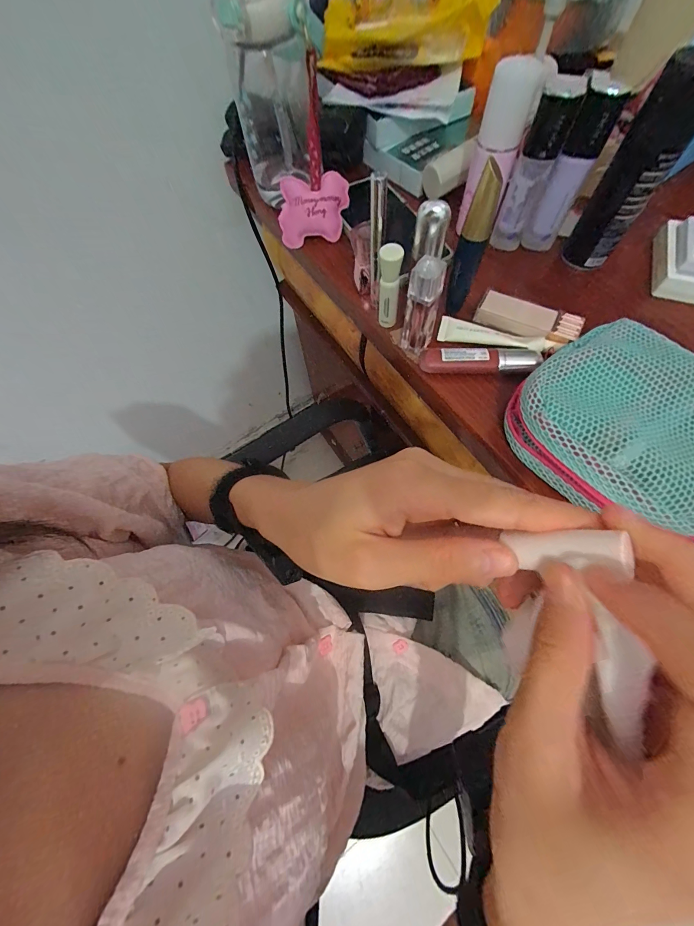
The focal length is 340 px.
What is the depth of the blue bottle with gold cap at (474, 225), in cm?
27.4
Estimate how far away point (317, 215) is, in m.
0.359
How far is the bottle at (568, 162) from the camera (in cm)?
30.7
